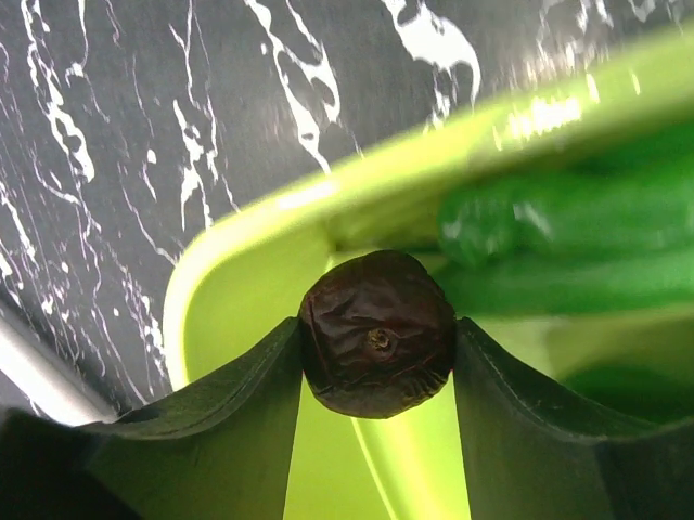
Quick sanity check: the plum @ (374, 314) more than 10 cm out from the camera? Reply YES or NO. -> YES
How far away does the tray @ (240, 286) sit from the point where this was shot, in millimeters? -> 154 mm
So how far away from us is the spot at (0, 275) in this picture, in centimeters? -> 38.3 cm
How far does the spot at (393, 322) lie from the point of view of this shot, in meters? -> 0.128 m
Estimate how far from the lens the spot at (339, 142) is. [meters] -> 0.188 m
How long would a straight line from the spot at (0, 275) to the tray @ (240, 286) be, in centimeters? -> 32.7 cm
